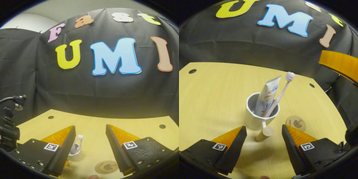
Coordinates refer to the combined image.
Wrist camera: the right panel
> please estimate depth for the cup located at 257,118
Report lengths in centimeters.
16.6
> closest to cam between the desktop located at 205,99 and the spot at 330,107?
desktop located at 205,99
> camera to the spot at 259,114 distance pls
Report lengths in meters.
0.214
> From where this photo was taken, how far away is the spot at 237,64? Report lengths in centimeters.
52.2
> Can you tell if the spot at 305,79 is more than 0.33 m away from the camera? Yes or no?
yes
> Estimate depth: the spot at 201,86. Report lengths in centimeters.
27.3
